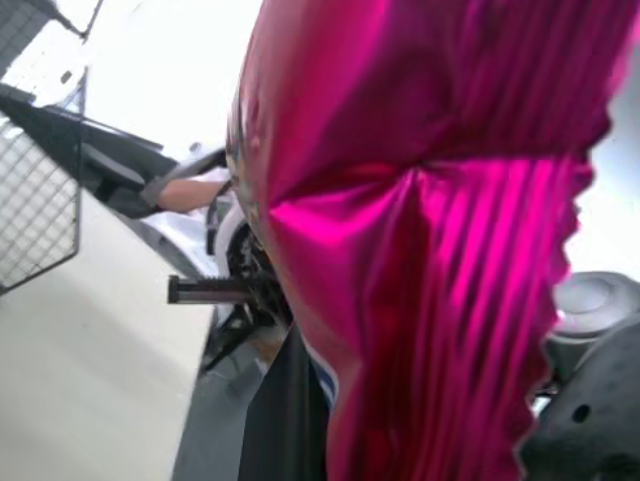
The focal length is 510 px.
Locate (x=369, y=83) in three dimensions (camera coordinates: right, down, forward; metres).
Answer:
(0.006, -0.019, 0.061)

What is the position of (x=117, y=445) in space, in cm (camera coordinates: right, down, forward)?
(-15.6, 15.8, 38.2)

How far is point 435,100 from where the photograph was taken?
0.062m

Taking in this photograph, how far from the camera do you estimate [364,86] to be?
6.1 centimetres

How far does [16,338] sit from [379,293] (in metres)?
0.410

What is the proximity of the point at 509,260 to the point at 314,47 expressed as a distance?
3.6cm

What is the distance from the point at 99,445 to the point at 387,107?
15.33 inches

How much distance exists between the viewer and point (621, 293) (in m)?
0.340

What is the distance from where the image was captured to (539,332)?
6.1cm

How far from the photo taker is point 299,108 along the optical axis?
0.220 ft

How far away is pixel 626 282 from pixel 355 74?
330 millimetres

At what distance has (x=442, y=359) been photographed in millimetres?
63

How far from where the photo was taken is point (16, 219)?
1.707ft

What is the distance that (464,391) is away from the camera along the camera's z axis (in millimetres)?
62

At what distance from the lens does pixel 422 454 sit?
0.064m

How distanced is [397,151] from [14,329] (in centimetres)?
42.2

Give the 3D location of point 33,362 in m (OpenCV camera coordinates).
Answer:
(-0.221, 0.094, 0.380)
